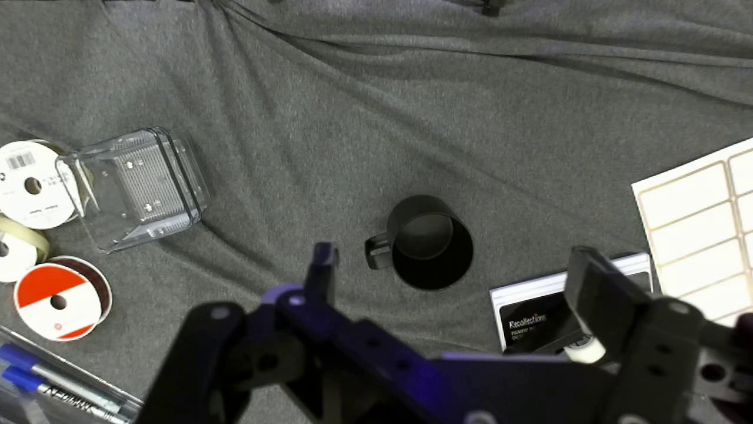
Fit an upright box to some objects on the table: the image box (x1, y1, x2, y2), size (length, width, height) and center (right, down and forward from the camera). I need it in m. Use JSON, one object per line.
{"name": "clear plastic container", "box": [58, 127, 209, 253], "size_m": [0.108, 0.103, 0.088], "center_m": [-0.240, -0.030, 0.462]}
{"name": "black mug", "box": [365, 195, 474, 290], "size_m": [0.099, 0.093, 0.096], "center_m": [0.051, 0.033, 0.478]}

